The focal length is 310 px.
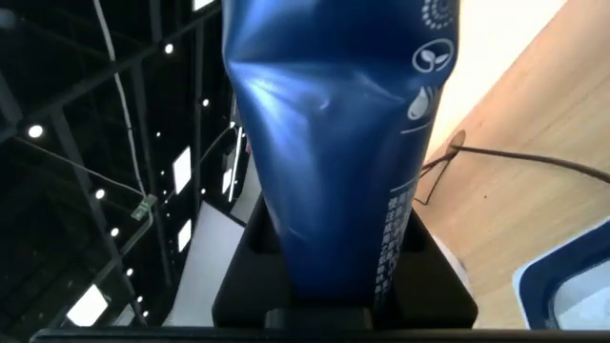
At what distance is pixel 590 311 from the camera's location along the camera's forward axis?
119 millimetres

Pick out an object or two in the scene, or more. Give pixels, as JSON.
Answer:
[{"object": "tube", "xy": [333, 143]}]
